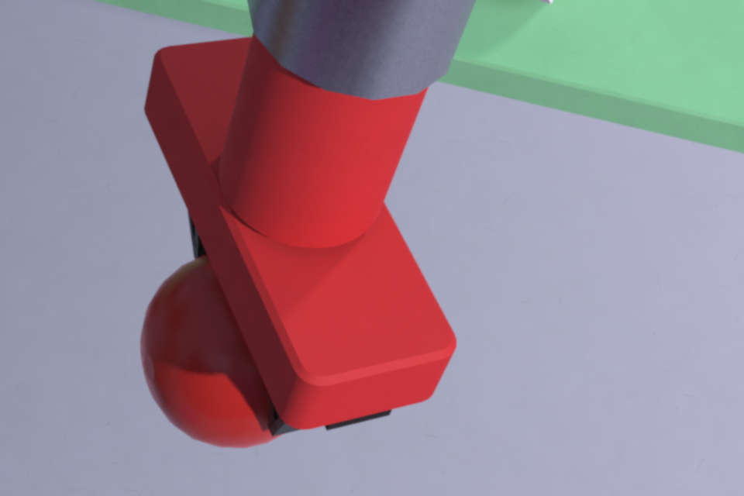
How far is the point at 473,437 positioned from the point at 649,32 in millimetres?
880

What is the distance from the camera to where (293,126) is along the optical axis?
403mm

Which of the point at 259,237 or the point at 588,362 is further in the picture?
the point at 588,362

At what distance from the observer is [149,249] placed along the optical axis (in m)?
1.868

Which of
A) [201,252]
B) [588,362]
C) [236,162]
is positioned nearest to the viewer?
[236,162]

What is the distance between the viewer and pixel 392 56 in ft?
1.233

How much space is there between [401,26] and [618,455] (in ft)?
4.685

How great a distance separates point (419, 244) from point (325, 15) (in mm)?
1514

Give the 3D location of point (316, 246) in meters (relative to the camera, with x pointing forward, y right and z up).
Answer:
(0.438, -0.016, 0.001)

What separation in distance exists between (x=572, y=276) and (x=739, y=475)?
319mm

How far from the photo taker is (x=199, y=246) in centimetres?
52.1

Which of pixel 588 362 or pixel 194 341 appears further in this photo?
pixel 588 362

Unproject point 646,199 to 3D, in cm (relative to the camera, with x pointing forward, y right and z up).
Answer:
(192.2, 35.6, 6.3)

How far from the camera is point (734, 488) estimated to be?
1717mm

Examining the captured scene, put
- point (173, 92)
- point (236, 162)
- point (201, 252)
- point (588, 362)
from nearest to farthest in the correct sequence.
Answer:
1. point (236, 162)
2. point (173, 92)
3. point (201, 252)
4. point (588, 362)

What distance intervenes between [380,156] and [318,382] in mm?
65

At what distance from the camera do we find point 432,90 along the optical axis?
2007 millimetres

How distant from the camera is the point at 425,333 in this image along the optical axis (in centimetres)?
43.2

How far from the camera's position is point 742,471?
5.671ft

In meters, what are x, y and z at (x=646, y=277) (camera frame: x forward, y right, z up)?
(1.861, 0.345, -0.037)

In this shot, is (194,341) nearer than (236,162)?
No

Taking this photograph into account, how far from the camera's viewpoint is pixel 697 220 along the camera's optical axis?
75.08 inches

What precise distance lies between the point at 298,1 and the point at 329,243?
92mm
